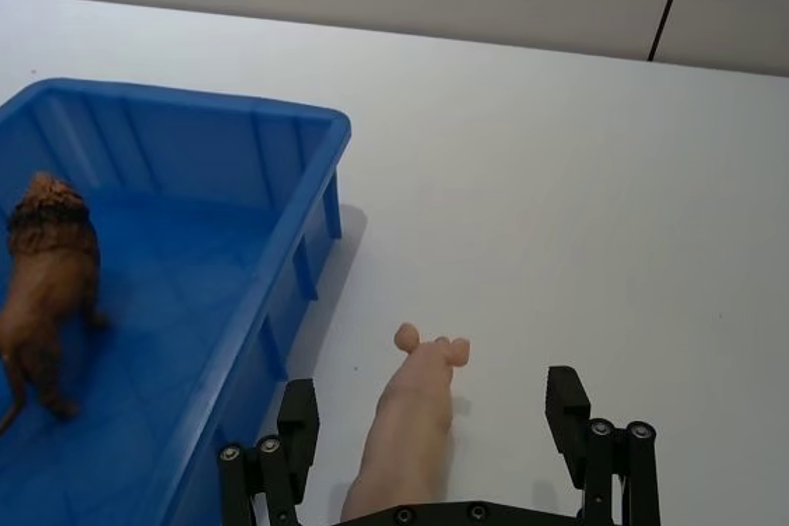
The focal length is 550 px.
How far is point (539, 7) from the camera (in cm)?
47.8
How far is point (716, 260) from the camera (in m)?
0.318
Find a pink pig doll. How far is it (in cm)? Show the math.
Position in the image: (417, 404)
Endpoints: (373, 420), (451, 444)
Span in pixels = sqrt((451 - 373)**2 + (444 - 420)**2) = 82 px
True span ~ 3.0 cm
Distance from the camera = focal length * true span / span in pixels = 550 * 3.0 / 82 = 20.1 cm
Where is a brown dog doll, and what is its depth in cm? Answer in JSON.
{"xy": [41, 283], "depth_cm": 22.8}
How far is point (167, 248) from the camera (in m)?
0.311
